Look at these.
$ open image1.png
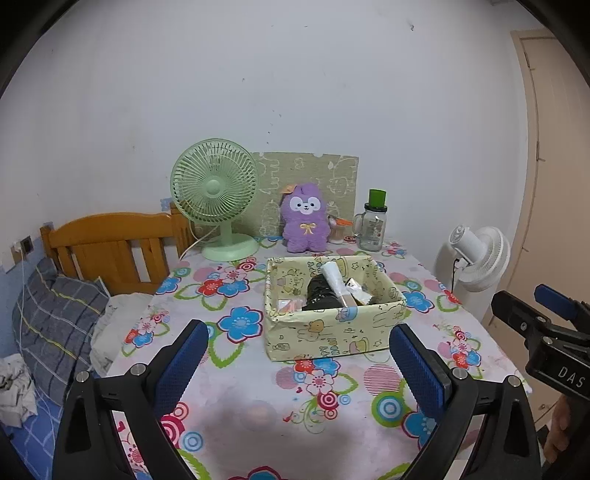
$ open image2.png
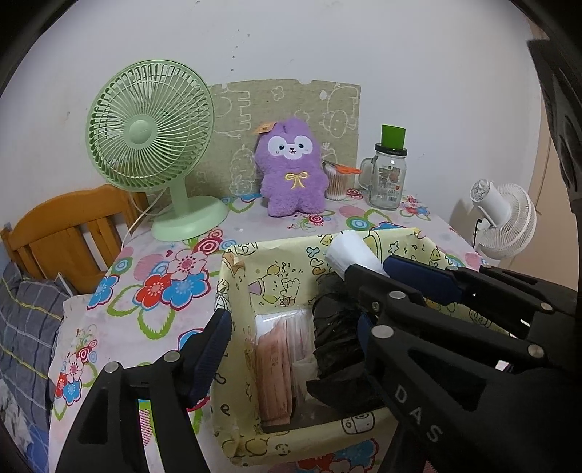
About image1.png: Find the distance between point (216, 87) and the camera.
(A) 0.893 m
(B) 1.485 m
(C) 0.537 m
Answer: C
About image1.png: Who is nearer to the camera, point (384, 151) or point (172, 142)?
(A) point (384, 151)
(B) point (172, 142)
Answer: B
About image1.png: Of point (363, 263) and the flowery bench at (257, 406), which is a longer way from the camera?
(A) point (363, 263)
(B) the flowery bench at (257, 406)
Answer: A
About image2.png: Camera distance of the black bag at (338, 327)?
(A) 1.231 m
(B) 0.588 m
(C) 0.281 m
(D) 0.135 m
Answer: D
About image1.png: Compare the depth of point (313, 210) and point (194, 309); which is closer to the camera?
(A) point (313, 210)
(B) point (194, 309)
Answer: B
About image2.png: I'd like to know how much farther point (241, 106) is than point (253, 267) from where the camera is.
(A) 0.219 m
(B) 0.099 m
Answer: A
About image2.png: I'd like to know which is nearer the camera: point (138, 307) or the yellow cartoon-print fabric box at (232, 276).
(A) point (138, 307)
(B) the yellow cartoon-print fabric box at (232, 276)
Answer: B
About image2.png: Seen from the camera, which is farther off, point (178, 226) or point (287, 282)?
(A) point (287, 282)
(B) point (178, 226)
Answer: B
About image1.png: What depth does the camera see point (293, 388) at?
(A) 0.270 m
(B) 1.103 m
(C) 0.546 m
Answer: A
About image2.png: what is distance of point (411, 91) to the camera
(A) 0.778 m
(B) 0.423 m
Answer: B
